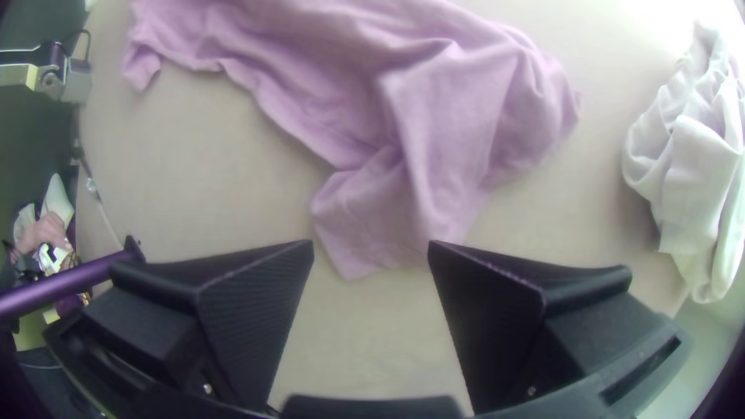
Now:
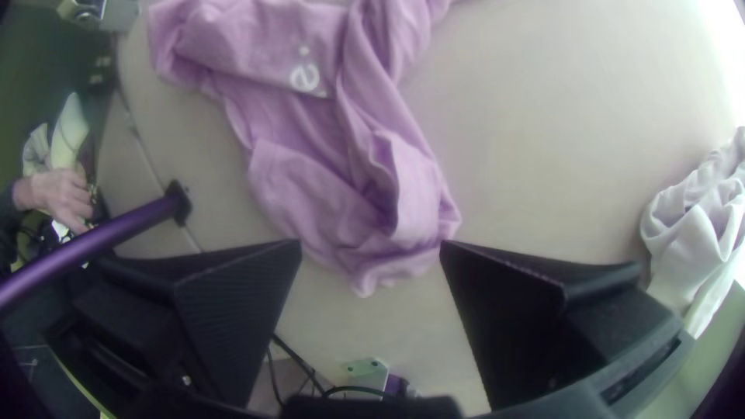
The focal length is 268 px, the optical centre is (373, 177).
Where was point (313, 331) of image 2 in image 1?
[275, 379]
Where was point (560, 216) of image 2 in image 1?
[509, 190]
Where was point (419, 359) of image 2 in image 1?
[397, 398]
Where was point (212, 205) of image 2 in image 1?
[158, 254]
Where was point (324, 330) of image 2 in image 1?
[284, 375]
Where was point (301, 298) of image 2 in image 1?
hidden
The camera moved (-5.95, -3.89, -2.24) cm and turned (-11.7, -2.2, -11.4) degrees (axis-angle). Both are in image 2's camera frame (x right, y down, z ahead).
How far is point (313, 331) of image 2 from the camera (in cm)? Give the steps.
In image 1: (275, 379)
Lens distortion: too large to triangulate
Depth ≈ 27.1 cm
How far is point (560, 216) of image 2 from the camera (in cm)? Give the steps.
In image 1: (509, 190)
Lens distortion: too large to triangulate
Depth ≈ 18.2 cm
